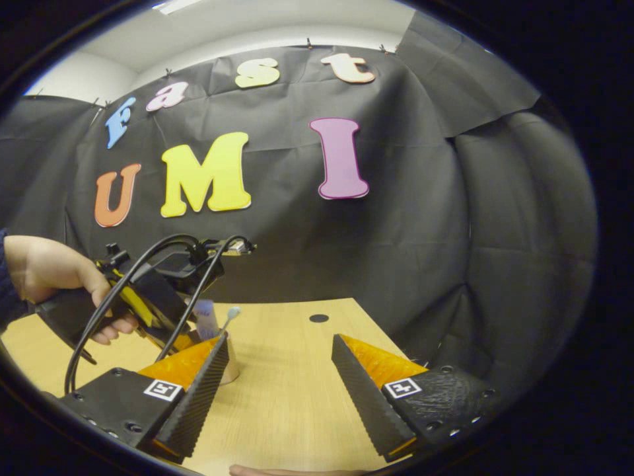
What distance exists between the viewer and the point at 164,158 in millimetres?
619

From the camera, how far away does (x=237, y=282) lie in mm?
643

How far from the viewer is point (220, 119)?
0.640 metres

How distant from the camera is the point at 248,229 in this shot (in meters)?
0.634

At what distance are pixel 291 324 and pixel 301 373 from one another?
0.207 metres

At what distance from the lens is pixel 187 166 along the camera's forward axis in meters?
0.627

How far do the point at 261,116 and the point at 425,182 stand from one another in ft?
2.078

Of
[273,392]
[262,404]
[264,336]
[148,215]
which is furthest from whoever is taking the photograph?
[148,215]

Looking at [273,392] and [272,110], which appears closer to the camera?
[273,392]

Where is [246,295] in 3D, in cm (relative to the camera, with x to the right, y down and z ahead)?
(-22.8, 21.8, 64.7)

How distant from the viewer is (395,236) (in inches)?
25.33

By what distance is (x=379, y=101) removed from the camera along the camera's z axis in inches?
24.65

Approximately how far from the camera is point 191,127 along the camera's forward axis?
0.630 m

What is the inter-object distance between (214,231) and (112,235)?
53.2 cm

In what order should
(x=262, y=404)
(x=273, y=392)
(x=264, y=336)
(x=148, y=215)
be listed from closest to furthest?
(x=262, y=404) < (x=273, y=392) < (x=264, y=336) < (x=148, y=215)

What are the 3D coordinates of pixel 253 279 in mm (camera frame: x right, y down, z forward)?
(-200, 151, 646)

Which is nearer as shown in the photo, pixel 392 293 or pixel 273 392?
pixel 273 392

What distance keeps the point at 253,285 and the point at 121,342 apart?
0.463 metres

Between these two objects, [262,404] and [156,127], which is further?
[156,127]

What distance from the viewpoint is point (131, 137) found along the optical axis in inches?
23.90

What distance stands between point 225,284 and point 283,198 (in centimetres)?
37.5

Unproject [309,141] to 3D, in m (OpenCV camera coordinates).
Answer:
(-0.013, -0.356, 0.623)

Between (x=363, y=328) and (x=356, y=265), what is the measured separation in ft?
0.795
